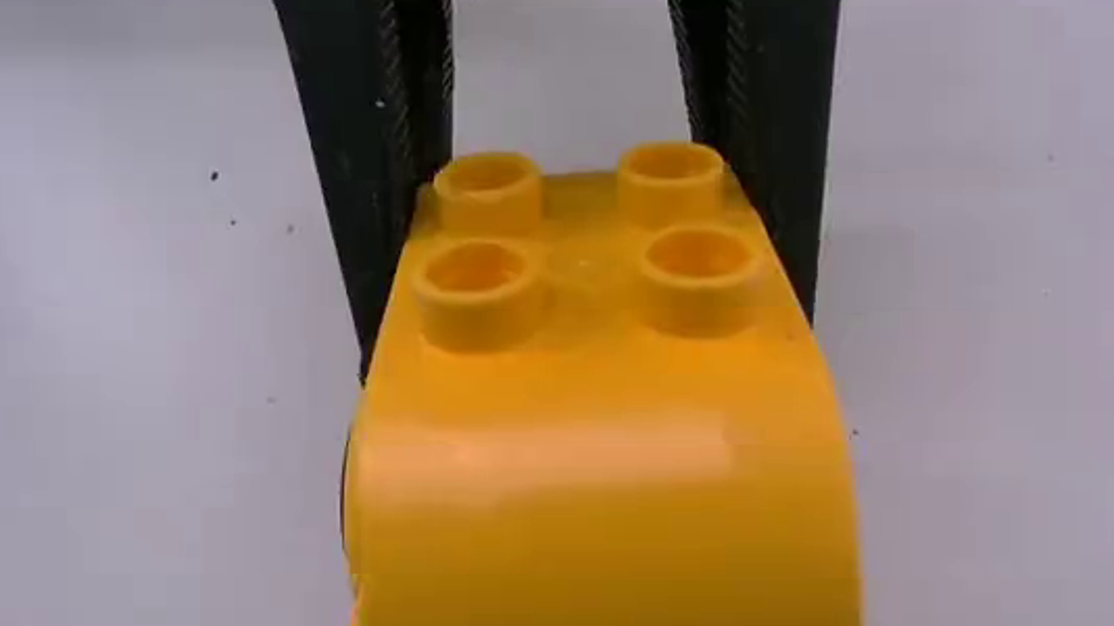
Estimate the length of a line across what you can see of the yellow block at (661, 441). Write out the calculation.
Real span ≈ 3.5 cm
Edge pixels: (349, 466), (840, 427)
Span in pixels = √((840 − 349)² + (466 − 427)²) = 493 px
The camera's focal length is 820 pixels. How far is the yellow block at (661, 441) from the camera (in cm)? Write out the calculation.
Depth = focal length × real span / span in pixels = 820 × 3.5 / 493 = 5.8 cm
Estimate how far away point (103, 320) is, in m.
0.17
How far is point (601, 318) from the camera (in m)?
0.07
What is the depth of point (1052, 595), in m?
0.12
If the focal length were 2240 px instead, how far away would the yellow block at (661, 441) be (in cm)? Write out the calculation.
Depth = focal length × real span / span in pixels = 2240 × 3.5 / 493 = 15.9 cm
